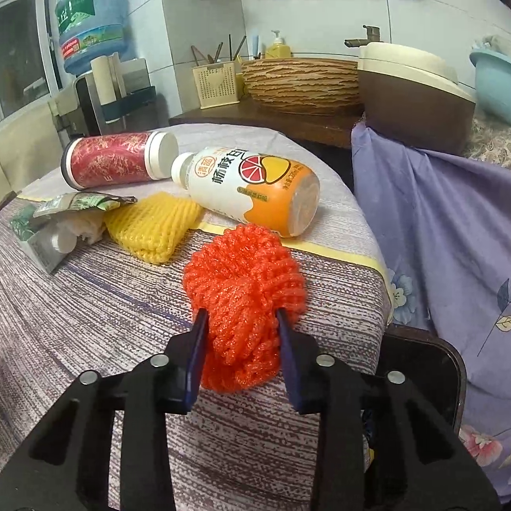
With one ping from a sonar on the camera, would it pick up the echo off the white-and-orange bottle at (253, 189) after the one off the red-patterned can at (112, 159)?
no
Imagine walking toward the camera from a point far beyond both objects along its line of sight. Which would you reach first, the white-and-orange bottle at (253, 189) or the red-patterned can at (112, 159)?
the red-patterned can
